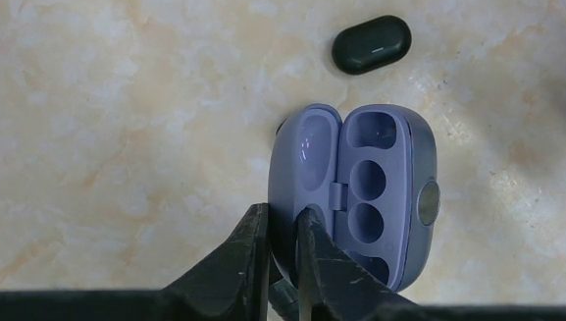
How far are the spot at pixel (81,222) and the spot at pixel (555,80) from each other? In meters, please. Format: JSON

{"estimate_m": 0.430}

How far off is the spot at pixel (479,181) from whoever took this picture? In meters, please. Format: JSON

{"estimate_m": 0.366}

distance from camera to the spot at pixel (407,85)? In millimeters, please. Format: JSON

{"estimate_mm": 366}

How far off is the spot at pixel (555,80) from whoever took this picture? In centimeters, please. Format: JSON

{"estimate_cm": 36.6}

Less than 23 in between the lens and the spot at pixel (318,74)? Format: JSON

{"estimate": true}

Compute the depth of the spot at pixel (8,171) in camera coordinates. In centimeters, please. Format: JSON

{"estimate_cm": 36.7}

